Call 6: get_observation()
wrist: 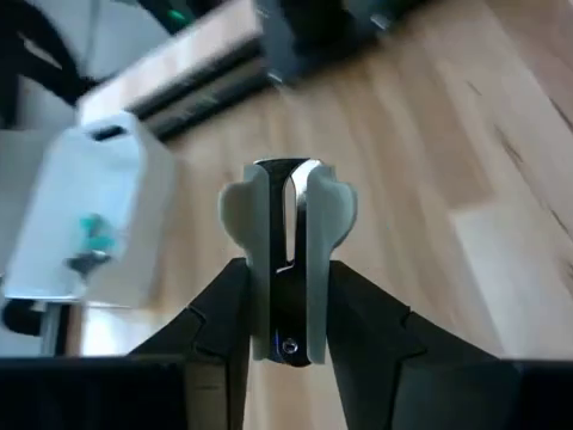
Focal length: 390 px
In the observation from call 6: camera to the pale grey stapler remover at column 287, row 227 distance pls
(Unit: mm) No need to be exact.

100

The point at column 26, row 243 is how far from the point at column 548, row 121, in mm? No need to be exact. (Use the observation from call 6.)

479

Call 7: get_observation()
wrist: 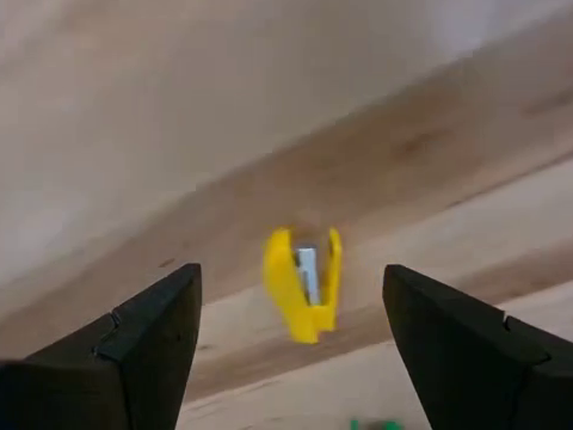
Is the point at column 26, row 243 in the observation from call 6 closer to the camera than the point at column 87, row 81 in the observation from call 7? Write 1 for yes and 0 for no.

0

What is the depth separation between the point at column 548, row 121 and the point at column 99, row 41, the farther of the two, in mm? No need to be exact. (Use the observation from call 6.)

2333

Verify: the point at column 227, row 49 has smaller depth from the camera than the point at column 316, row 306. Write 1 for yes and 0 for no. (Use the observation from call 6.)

0

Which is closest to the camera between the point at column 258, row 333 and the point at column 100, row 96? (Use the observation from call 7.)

point at column 100, row 96

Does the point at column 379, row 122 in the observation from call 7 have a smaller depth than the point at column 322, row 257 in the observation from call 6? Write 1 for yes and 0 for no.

0

